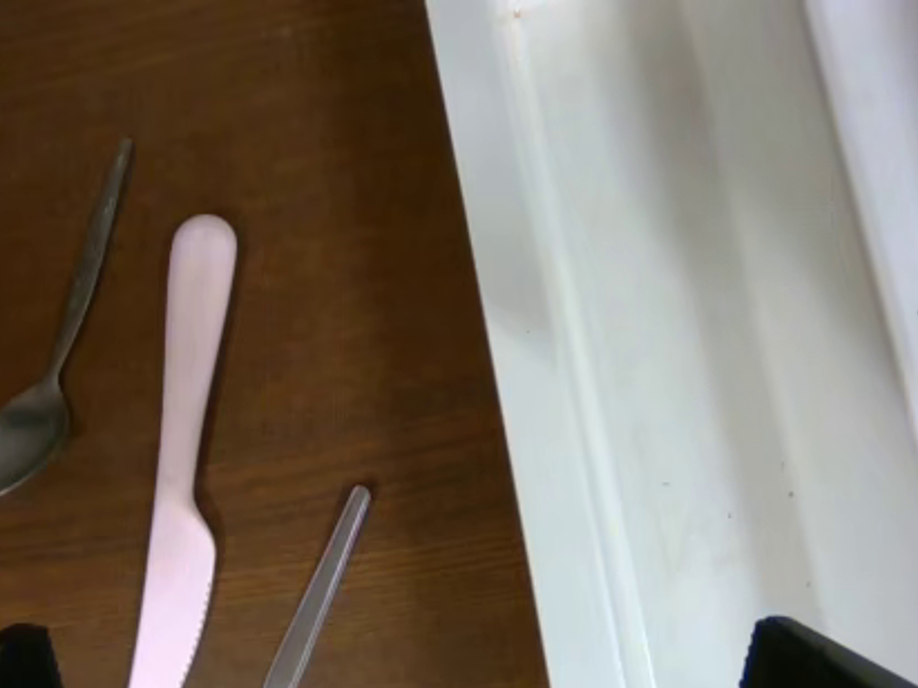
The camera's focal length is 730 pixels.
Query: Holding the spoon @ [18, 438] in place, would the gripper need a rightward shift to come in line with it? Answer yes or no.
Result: no
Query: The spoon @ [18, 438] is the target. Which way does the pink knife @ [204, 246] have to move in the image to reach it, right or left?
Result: left
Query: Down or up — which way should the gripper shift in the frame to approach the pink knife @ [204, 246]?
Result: up
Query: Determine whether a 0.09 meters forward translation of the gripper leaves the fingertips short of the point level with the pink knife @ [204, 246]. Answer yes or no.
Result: yes
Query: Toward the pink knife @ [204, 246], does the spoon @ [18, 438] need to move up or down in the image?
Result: up
